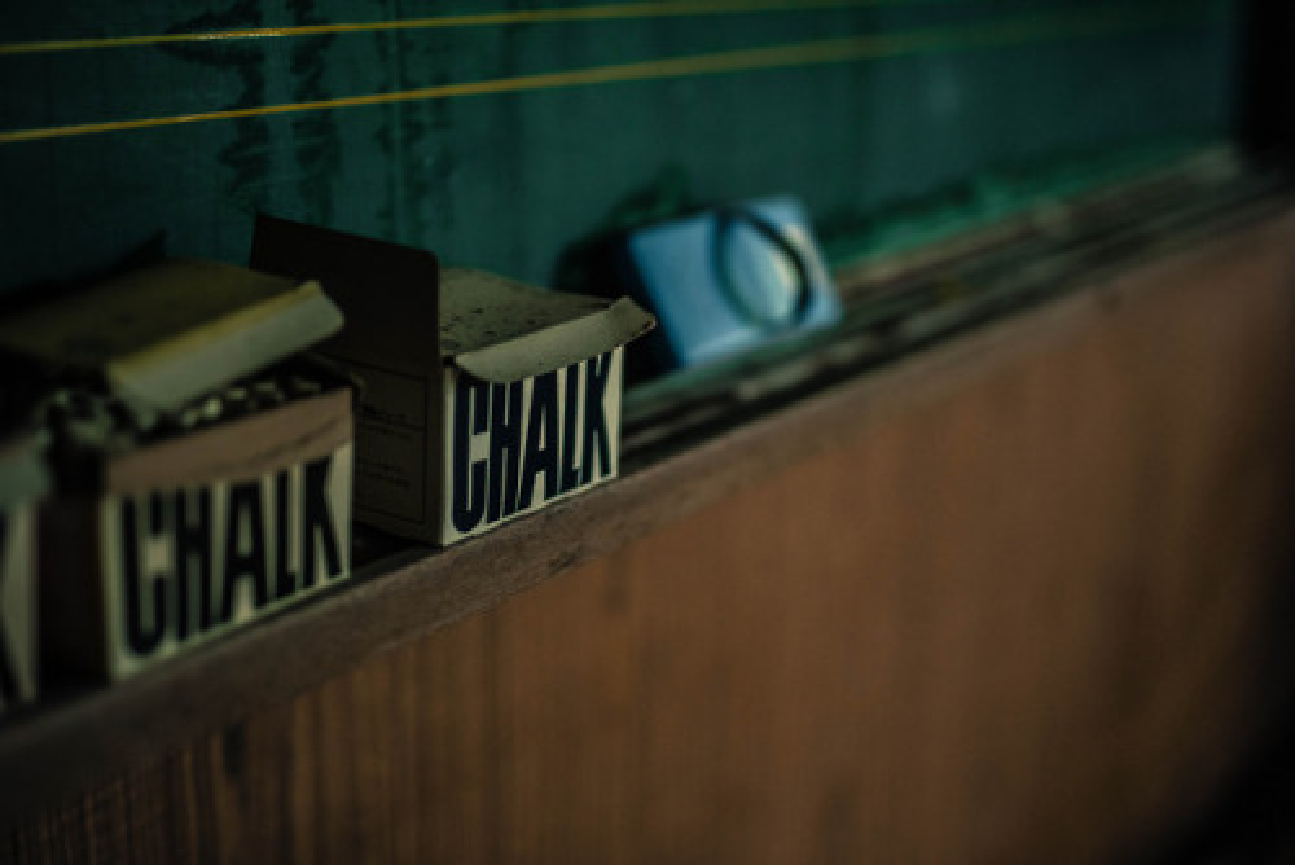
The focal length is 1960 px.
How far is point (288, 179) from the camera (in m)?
0.71
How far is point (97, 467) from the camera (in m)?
0.57
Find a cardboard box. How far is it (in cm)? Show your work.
Pixel: (464, 384)
Opposite edges: (257, 234), (609, 477)
Apparent size = √((609 - 257)² + (477 - 234)²) = 428 px
Physical size ≈ 15.0 cm
Depth = focal length × physical size / apparent size = 1960 × 15.0 / 428 = 68.7 cm
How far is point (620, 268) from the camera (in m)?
0.84
